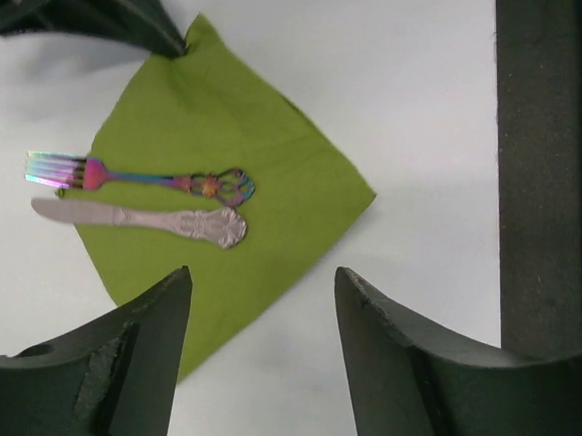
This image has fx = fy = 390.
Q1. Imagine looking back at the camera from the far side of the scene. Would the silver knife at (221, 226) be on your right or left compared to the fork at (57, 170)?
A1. Left.

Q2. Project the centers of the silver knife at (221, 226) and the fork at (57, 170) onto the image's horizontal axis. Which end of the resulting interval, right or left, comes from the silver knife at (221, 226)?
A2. Right.

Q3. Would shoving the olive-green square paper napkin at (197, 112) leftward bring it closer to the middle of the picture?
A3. No.

